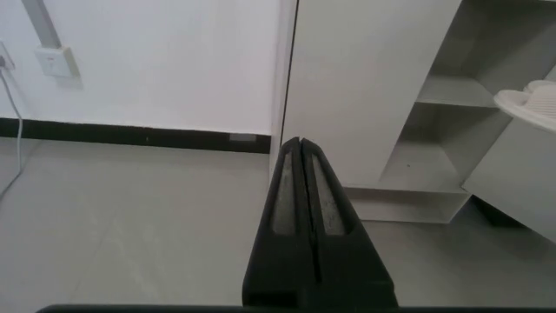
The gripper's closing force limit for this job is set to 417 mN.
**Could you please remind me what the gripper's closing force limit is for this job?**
The gripper's closing force limit is 417 mN.

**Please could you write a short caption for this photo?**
Gripper view of a room with empty shelves

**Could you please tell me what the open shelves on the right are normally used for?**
They are normally used for storing or displaying items.

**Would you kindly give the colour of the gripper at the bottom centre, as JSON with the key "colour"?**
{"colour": "black"}

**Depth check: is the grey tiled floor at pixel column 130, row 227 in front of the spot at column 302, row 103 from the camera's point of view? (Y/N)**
N

